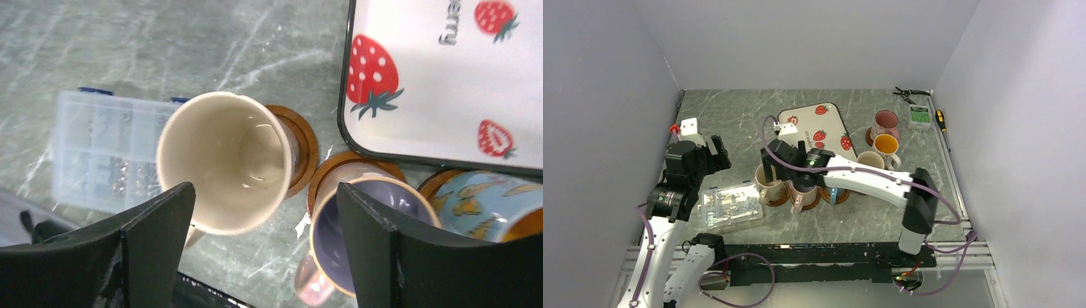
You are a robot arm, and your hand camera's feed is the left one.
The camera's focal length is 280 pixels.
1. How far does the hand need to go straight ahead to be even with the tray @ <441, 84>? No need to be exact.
Approximately 6 inches.
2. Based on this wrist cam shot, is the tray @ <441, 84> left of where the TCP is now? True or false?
False.
